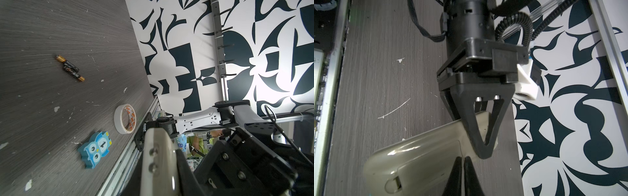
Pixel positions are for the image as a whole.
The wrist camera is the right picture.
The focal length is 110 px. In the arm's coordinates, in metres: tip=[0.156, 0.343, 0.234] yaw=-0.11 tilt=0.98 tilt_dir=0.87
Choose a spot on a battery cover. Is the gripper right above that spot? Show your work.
Battery cover: at (426, 161)
Going straight down, the gripper lands at: (451, 159)
Offset right in the picture ≈ -0.023 m
Offset up in the picture ≈ 0.001 m
Picture right, in the arm's axes = (cos(yaw), sin(yaw)) = (cos(-0.11), sin(-0.11)) = (0.994, -0.110)
Picture up, in the arm's axes = (-sin(yaw), cos(yaw)) = (0.110, 0.994)
Move = offset right × picture right + offset up × picture up = -0.023 × (0.994, -0.110) + 0.001 × (0.110, 0.994) = (-0.023, 0.004) m
Target = tip + move = (0.156, 0.343) + (-0.023, 0.004) = (0.133, 0.347) m
Distance to move = √((-0.023)² + 0.004²) = 0.023 m
Lined up (within 0.02 m)? 0.023 ≥ 0.02, so no
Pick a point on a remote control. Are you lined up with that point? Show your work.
Remote control: at (432, 134)
Going straight down, the gripper lands at: (451, 159)
Offset right in the picture ≈ -0.020 m
Offset up in the picture ≈ 0.022 m
Picture right, in the arm's axes = (cos(yaw), sin(yaw)) = (cos(-0.11), sin(-0.11)) = (0.994, -0.110)
Picture up, in the arm's axes = (-sin(yaw), cos(yaw)) = (0.110, 0.994)
Move = offset right × picture right + offset up × picture up = -0.020 × (0.994, -0.110) + 0.022 × (0.110, 0.994) = (-0.017, 0.024) m
Target = tip + move = (0.156, 0.343) + (-0.017, 0.024) = (0.139, 0.367) m
Distance to move = √((-0.017)² + 0.024²) = 0.029 m
Lined up (within 0.02 m)? 0.029 ≥ 0.02, so no
